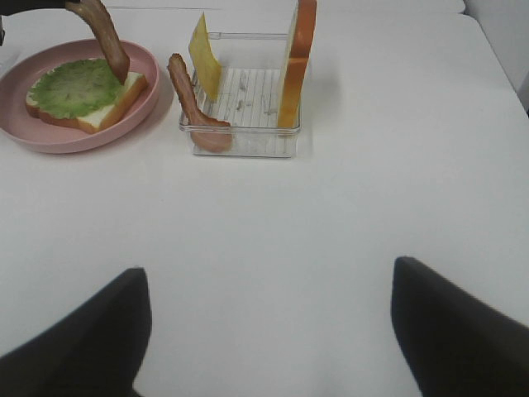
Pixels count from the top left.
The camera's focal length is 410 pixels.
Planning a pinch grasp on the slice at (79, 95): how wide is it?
124 millimeters.

